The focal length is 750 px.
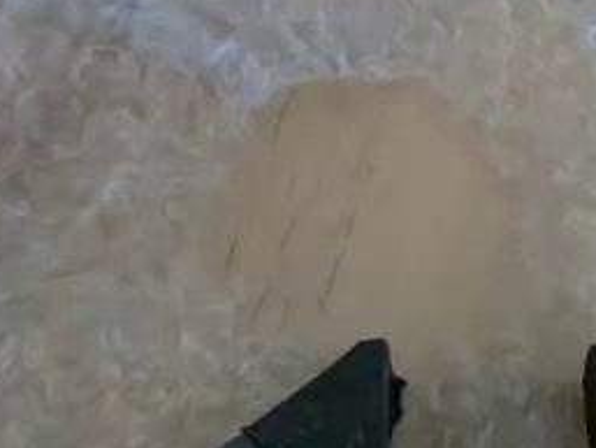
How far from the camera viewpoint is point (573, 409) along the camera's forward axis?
8.9cm

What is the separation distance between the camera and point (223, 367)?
123 millimetres

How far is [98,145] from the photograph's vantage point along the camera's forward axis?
0.132m

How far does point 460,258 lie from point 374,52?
4.1cm

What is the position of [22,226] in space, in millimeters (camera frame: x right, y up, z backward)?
(-45, -1, -132)

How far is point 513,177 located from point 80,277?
75 millimetres

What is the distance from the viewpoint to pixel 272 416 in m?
0.081

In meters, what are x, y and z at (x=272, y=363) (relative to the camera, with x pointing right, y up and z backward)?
(-0.004, -0.023, -0.122)

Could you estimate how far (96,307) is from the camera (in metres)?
0.128

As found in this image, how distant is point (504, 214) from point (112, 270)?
0.066m

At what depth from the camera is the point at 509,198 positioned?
4.98 inches

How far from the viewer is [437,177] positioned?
129 millimetres

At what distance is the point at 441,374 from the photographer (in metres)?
0.117

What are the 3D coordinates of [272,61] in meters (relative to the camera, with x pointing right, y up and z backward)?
(-0.004, 0.029, -0.137)

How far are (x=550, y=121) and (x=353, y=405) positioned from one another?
0.072 meters

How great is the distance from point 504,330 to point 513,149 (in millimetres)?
33

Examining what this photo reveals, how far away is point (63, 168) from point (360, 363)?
6.4cm

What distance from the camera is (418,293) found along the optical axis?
0.401ft
